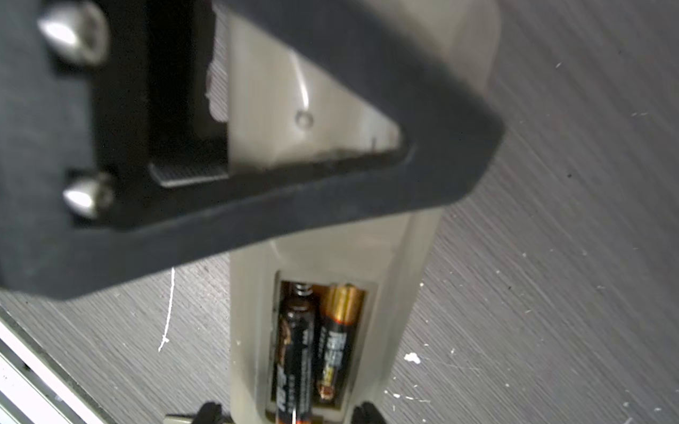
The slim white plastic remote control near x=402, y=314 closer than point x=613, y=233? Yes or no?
Yes

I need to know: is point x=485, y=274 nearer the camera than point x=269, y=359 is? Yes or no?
No

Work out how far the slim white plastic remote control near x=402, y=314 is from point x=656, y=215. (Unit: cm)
25cm

